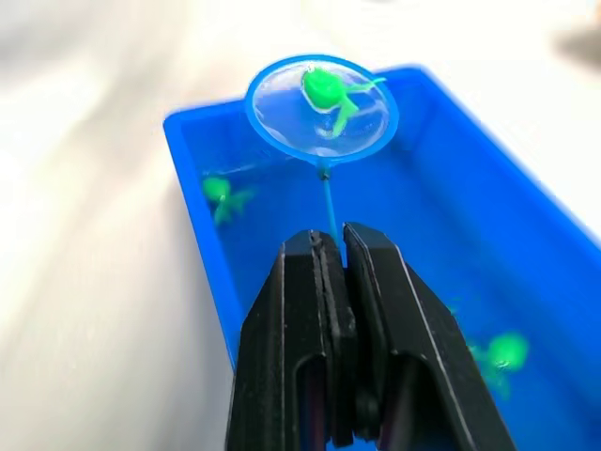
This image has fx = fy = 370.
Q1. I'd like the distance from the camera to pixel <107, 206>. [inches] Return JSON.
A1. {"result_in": 11.0}

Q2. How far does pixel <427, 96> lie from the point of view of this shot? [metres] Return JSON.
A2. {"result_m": 0.259}

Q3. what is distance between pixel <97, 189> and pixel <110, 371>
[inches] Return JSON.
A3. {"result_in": 5.8}

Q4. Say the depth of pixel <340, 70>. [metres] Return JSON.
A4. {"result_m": 0.189}

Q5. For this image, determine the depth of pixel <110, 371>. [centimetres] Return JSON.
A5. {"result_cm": 21.0}

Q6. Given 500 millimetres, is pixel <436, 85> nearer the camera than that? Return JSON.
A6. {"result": true}

